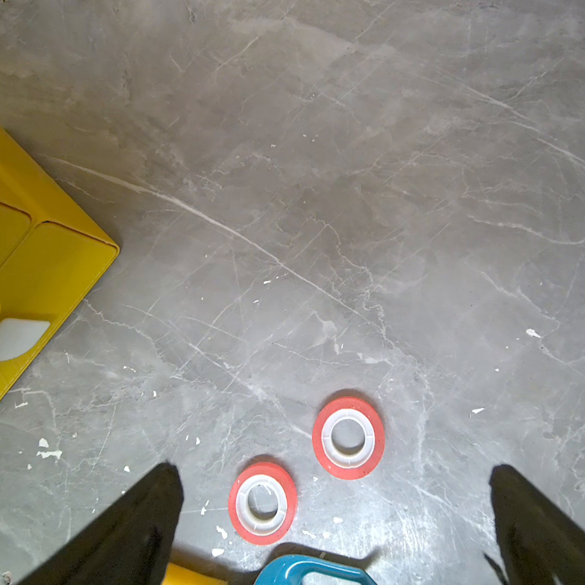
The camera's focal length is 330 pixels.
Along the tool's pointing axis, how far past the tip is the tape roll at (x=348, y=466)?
Around 0.102 meters.
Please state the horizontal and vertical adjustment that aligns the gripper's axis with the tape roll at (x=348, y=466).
0.014 meters to the right, 0.127 meters down.
